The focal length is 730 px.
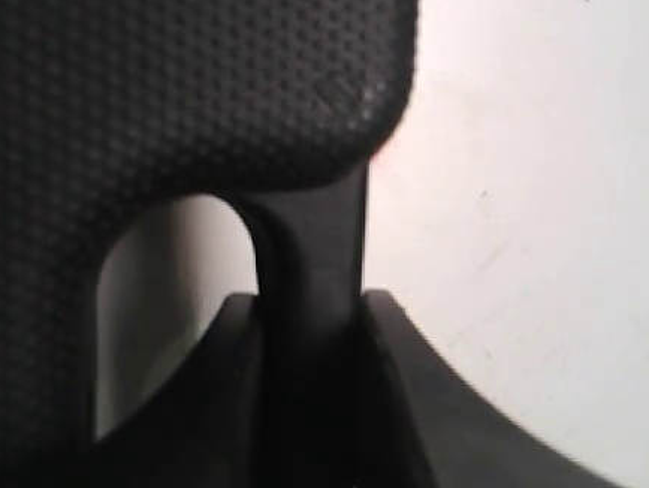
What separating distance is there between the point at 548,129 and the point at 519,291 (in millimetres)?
40

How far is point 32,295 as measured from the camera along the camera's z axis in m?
0.079

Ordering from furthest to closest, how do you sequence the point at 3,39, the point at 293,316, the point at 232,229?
the point at 232,229
the point at 293,316
the point at 3,39

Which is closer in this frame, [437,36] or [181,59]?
[181,59]

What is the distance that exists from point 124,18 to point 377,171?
0.098m

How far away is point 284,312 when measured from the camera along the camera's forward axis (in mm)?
105

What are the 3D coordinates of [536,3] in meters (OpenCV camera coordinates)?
(0.049, -0.056, 0.170)

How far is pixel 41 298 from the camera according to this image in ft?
0.260

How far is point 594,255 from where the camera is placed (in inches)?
7.58

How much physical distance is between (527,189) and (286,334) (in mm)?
96

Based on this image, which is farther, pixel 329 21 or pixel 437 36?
pixel 437 36

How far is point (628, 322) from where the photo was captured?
0.663 ft

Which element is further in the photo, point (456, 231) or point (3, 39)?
point (456, 231)

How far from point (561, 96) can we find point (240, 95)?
0.402 ft

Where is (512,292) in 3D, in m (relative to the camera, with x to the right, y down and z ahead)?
(0.046, 0.012, 0.184)

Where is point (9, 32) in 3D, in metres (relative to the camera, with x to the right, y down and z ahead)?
(-0.032, -0.021, 0.072)

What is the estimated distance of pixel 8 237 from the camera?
0.077 metres

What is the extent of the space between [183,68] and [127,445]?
0.038m

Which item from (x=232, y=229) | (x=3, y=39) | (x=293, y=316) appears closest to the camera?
(x=3, y=39)

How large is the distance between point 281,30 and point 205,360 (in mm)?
42

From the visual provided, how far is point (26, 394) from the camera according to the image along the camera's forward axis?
8.1 cm

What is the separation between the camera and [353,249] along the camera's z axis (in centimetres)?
10.4

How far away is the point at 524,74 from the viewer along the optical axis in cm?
17.3
